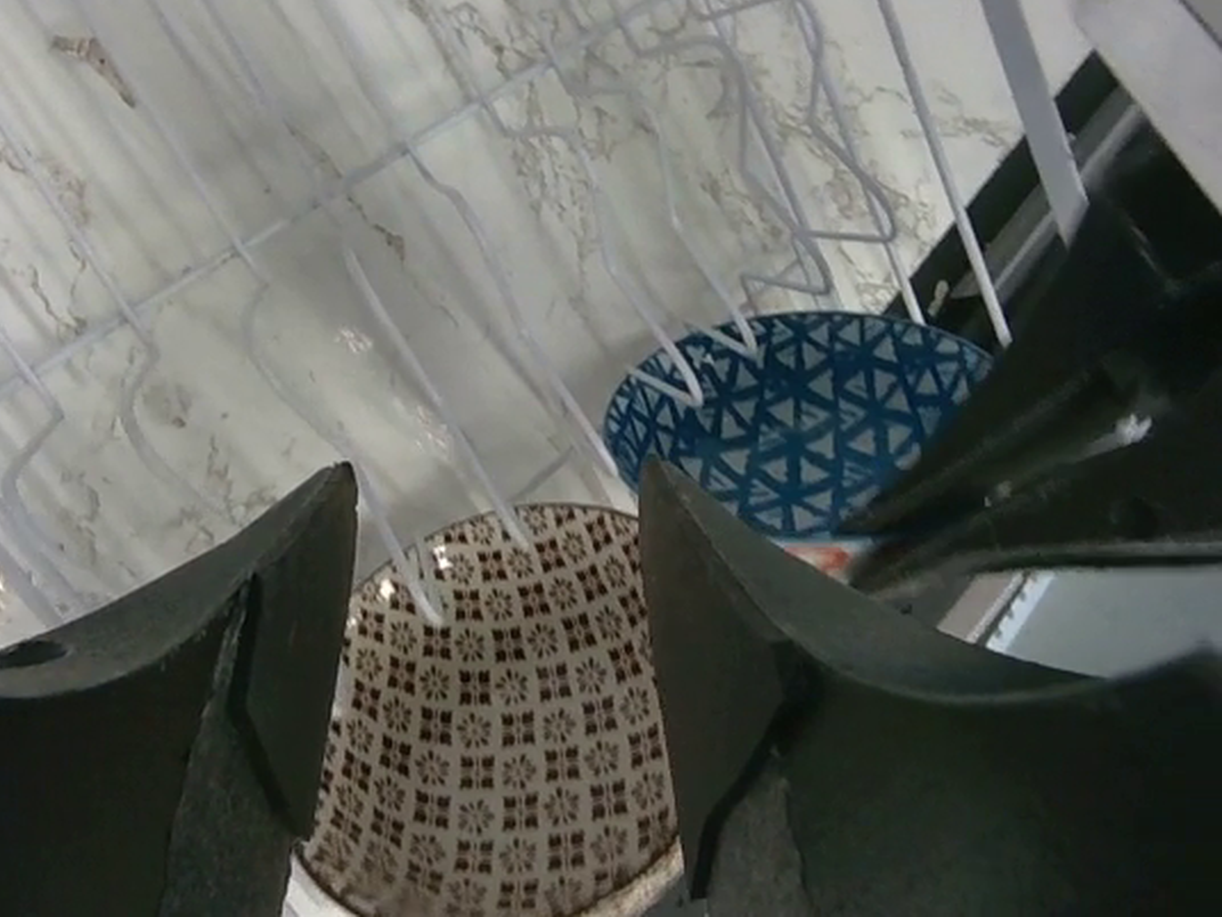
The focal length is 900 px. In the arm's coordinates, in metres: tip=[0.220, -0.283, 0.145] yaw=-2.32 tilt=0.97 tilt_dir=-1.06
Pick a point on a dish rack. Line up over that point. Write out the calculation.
Dish rack: at (215, 158)
Spot straight below the gripper: (325, 444)
Gap right in the image ≈ -0.033 m
Gap up in the image ≈ 0.084 m
Image right, in the arm's axes = (cos(yaw), sin(yaw)) = (cos(-2.32), sin(-2.32)) = (-0.681, -0.732)
Image up, in the arm's axes = (-sin(yaw), cos(yaw)) = (0.732, -0.681)
Move = gap right × image right + gap up × image up = -0.033 × (-0.681, -0.732) + 0.084 × (0.732, -0.681) = (0.084, -0.033) m
Goal = tip + move = (0.220, -0.283) + (0.084, -0.033) = (0.304, -0.316) m
Length of the move = √(0.084² + (-0.033)²) = 0.090 m
Lined up already (within 0.02 m)? 0.090 ≥ 0.02, so no
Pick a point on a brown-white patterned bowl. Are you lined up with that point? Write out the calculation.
Brown-white patterned bowl: at (495, 781)
Spot straight below the gripper: (325, 444)
Gap right in the image ≈ 0.036 m
Gap up in the image ≈ -0.090 m
Image right, in the arm's axes = (cos(yaw), sin(yaw)) = (cos(-2.32), sin(-2.32)) = (-0.681, -0.732)
Image up, in the arm's axes = (-sin(yaw), cos(yaw)) = (0.732, -0.681)
Move = gap right × image right + gap up × image up = 0.036 × (-0.681, -0.732) + (-0.090) × (0.732, -0.681) = (-0.090, 0.035) m
Goal = tip + move = (0.220, -0.283) + (-0.090, 0.035) = (0.130, -0.248) m
Length of the move = √((-0.090)² + 0.035²) = 0.097 m
Lined up (within 0.02 m)? 0.097 ≥ 0.02, so no
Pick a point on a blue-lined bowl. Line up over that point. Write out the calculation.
Blue-lined bowl: at (808, 420)
Spot straight below the gripper: (325, 444)
Gap right in the image ≈ 0.157 m
Gap up in the image ≈ 0.006 m
Image right, in the arm's axes = (cos(yaw), sin(yaw)) = (cos(-2.32), sin(-2.32)) = (-0.681, -0.732)
Image up, in the arm's axes = (-sin(yaw), cos(yaw)) = (0.732, -0.681)
Move = gap right × image right + gap up × image up = 0.157 × (-0.681, -0.732) + 0.006 × (0.732, -0.681) = (-0.103, -0.119) m
Goal = tip + move = (0.220, -0.283) + (-0.103, -0.119) = (0.117, -0.402) m
Length of the move = √((-0.103)² + (-0.119)²) = 0.157 m
Lined up already (within 0.02 m)? 0.157 ≥ 0.02, so no
